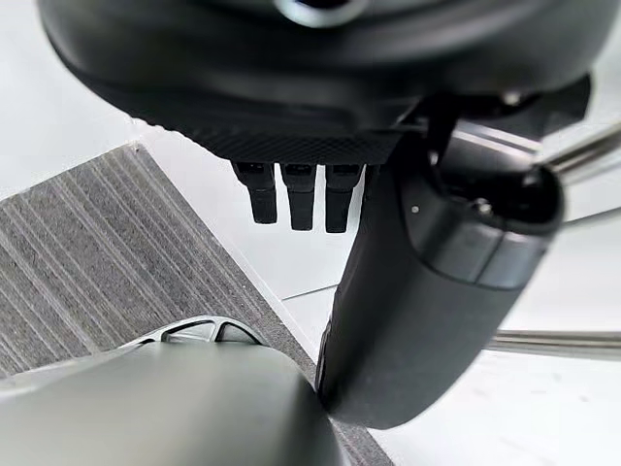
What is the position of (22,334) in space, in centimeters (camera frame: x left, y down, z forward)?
(50.1, 14.9, 47.5)

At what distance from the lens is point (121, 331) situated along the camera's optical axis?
52.7cm

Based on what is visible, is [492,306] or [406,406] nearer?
[492,306]

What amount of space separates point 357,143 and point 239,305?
58.0 cm

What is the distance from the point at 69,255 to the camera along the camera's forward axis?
522 millimetres

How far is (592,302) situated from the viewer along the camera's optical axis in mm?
112

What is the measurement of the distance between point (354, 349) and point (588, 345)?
115 mm

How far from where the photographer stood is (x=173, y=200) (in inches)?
23.57

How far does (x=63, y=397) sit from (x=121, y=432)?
0.030m

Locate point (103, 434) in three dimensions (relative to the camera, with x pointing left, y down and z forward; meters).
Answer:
(0.051, 0.044, 0.066)

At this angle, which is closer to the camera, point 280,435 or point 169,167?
point 280,435

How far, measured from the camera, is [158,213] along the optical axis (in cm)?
58.4

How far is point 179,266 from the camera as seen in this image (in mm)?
577

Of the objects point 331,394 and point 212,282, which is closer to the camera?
point 331,394

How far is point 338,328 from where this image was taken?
7.0 centimetres

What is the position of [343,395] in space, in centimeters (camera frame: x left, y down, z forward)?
(-0.6, 4.0, 7.8)

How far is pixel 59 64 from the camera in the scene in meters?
0.336

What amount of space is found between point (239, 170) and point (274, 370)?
7.4cm

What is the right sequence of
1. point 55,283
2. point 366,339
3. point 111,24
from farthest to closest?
point 55,283 → point 366,339 → point 111,24

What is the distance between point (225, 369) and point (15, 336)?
24.16 inches

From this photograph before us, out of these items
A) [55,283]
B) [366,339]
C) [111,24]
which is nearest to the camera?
[111,24]

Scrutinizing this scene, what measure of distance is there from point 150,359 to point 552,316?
16.7 cm

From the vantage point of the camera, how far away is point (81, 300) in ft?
1.693
